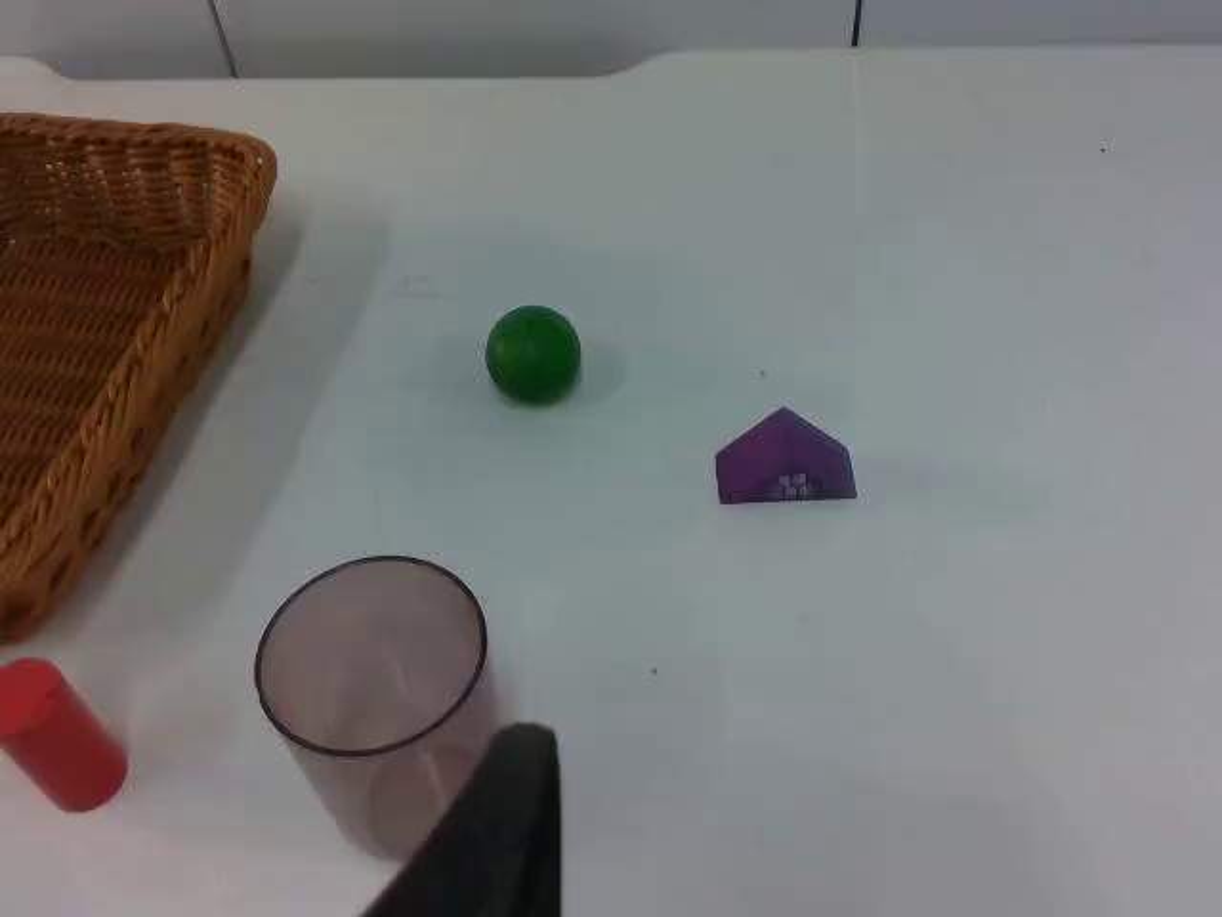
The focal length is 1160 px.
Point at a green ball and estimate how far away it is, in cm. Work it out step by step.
Location: (533, 354)
Edges: (533, 306), (533, 404)
Size in pixels = 404 − 306 = 98 px
Real size ≈ 4.4 cm
Distance from the camera = focal length × real size / size in pixels = 1160 × 4.4 / 98 = 52.1 cm
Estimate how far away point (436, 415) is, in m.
0.546
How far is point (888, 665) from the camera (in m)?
0.447
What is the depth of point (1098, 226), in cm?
61.4
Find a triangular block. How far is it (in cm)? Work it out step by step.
Location: (787, 463)
Edges: (714, 457), (848, 452)
Size in pixels = √((848 − 714)² + (457 − 452)²) = 134 px
Real size ≈ 5.8 cm
Distance from the camera = focal length × real size / size in pixels = 1160 × 5.8 / 134 = 50.2 cm
